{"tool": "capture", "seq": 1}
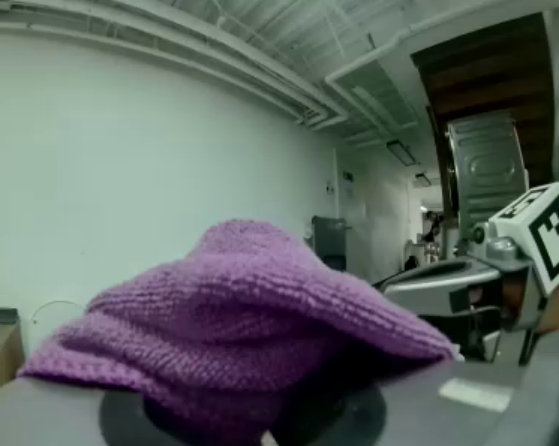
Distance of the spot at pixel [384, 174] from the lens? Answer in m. 4.39 m
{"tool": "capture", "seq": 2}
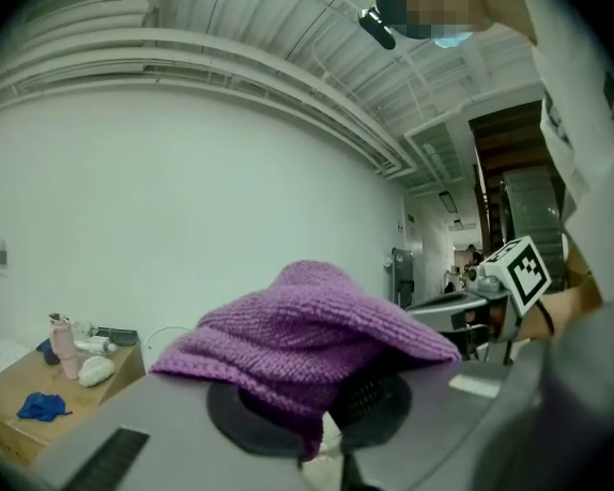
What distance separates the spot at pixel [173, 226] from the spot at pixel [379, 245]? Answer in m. 2.05 m
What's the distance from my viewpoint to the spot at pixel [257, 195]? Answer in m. 1.13 m
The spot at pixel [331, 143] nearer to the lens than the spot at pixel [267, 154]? no
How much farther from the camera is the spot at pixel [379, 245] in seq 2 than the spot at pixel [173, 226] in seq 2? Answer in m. 1.14 m
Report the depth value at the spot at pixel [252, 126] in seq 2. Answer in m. 1.15 m
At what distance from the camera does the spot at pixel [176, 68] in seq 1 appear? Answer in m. 1.45 m
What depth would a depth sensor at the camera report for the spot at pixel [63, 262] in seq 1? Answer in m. 0.91 m
